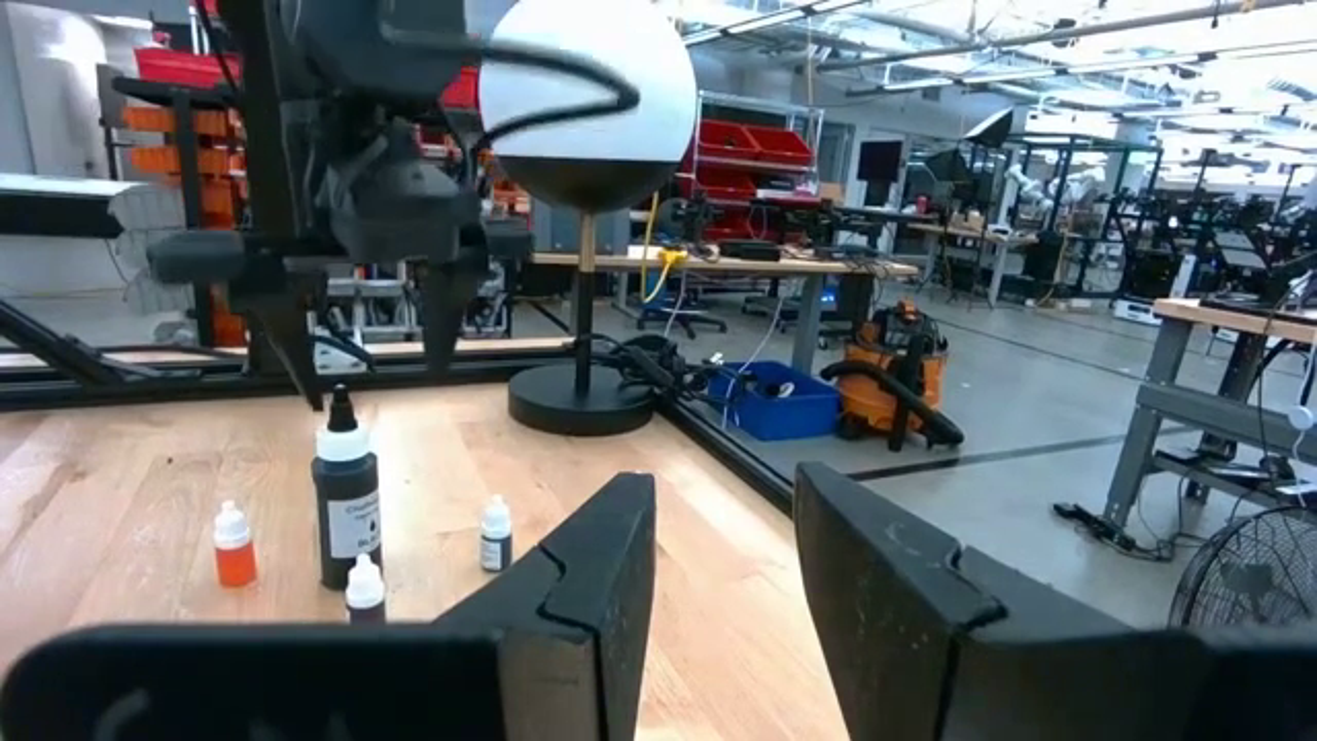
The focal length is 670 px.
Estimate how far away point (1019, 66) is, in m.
5.301
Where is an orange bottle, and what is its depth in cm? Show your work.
Pixel: (235, 552)
Endpoints: (231, 500), (238, 584)
Size in the image = √((238 − 231)² + (584 − 500)²) = 84 px
Actual size ≈ 5.0 cm
Depth = focal length × actual size / size in the image = 670 × 5.0 / 84 = 39.9 cm
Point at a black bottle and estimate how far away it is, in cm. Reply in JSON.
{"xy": [344, 466], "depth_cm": 37.2}
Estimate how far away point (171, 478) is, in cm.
49.8
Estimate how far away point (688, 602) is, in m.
0.407
